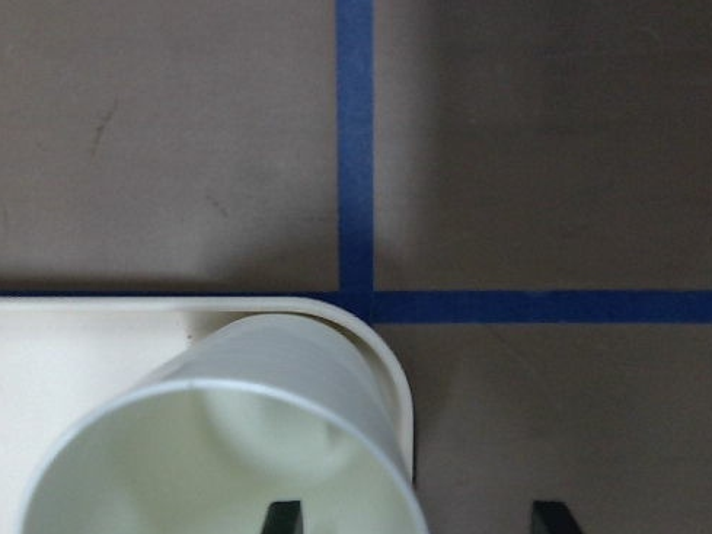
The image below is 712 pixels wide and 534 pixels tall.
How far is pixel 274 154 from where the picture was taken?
0.188 m

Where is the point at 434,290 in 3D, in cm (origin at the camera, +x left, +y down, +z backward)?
(-2.3, 0.7, -19.5)

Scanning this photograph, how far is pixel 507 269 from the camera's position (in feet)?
0.633

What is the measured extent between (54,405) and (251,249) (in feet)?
0.254

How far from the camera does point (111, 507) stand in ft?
0.496

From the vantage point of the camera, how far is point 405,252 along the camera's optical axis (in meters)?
0.193

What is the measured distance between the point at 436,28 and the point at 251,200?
68 mm

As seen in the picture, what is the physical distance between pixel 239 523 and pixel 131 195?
9.8 centimetres

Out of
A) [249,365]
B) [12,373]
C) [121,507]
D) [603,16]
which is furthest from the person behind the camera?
[12,373]

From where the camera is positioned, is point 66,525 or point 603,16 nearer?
point 66,525

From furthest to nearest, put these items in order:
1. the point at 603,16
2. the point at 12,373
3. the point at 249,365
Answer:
the point at 12,373 → the point at 603,16 → the point at 249,365

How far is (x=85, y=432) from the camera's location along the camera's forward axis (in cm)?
12.9

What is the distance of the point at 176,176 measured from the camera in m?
0.190

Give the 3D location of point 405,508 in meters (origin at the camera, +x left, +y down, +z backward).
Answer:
(-0.010, 0.050, -0.137)

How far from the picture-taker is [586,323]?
19.6cm

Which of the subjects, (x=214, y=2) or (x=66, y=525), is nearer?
(x=66, y=525)

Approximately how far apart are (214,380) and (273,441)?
0.096 metres

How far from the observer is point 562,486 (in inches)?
8.12

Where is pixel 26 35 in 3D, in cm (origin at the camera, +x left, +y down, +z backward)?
(8.7, -6.1, -18.4)

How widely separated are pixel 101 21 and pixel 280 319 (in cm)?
9.2

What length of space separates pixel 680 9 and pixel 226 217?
134 mm

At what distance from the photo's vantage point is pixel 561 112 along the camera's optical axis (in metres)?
0.184
